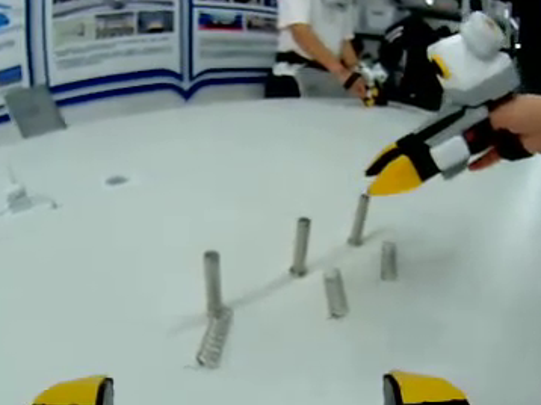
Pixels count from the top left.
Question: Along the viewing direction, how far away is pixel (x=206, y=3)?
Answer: 203.2 cm.

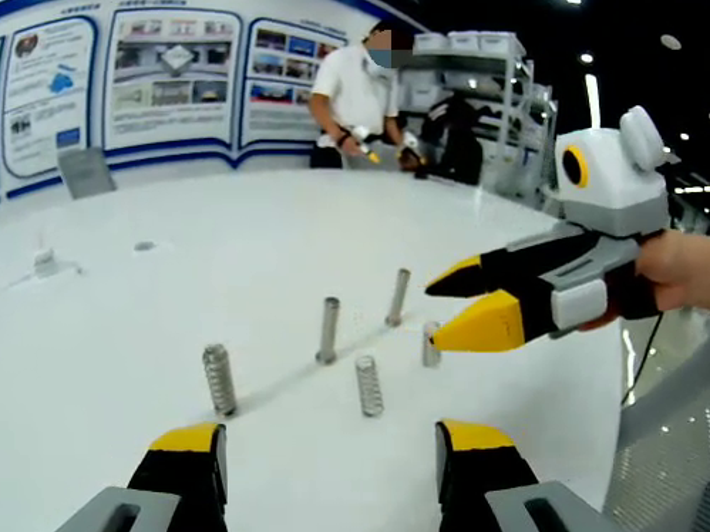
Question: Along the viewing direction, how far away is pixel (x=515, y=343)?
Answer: 13.7 cm.

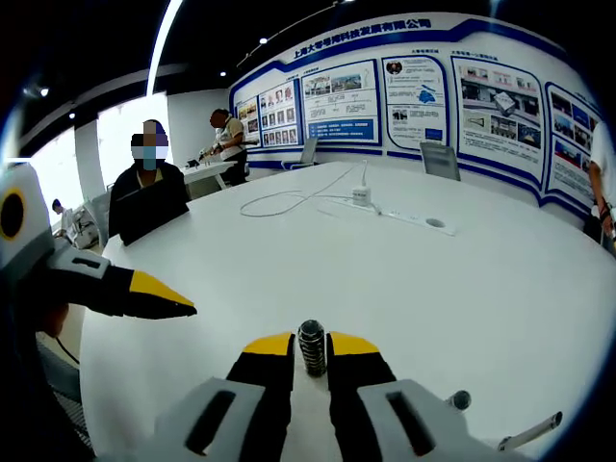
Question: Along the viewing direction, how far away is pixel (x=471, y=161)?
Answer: 135.7 cm.

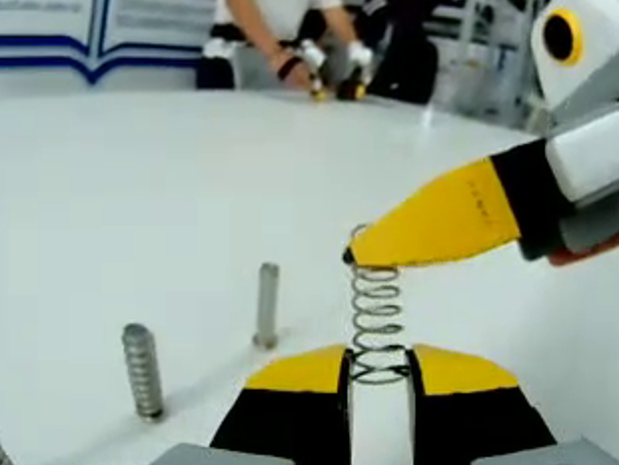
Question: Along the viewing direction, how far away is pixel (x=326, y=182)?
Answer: 58.2 cm.

